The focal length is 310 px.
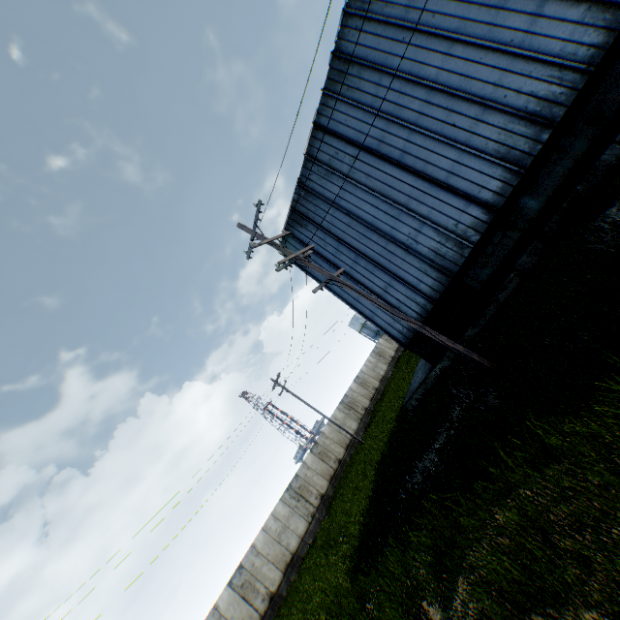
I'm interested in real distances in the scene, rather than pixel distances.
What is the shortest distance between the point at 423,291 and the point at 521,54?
28.1ft

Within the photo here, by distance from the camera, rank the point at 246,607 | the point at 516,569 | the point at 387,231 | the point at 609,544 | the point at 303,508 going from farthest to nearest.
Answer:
the point at 303,508 → the point at 246,607 → the point at 387,231 → the point at 516,569 → the point at 609,544

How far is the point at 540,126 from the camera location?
10.1 meters

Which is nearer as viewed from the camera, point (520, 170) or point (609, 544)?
point (609, 544)

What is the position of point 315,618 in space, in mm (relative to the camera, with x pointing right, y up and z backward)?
(186, -10777, -10828)

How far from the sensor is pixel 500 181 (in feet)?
36.6

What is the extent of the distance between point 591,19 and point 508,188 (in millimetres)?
4584

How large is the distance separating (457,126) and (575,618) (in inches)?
525

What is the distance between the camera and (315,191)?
16.5 meters

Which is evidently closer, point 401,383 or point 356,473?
point 356,473

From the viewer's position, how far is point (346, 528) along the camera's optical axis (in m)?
13.9

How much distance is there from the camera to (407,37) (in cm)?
1180

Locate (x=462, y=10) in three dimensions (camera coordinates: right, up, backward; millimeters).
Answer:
(5183, 10186, -10531)

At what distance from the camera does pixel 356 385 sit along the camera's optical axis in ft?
120

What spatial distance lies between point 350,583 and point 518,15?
1874 centimetres

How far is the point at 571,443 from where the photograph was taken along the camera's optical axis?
4.45 m

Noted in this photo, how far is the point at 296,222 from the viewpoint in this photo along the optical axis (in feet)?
58.8

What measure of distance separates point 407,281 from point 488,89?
7.51m

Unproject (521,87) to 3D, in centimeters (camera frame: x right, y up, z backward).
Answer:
(690, 725, -1011)

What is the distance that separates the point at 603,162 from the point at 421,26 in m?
7.88

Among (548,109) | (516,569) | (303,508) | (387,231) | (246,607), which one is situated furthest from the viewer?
(303,508)

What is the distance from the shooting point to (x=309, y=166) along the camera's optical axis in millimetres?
16281

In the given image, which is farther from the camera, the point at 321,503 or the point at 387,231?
the point at 321,503
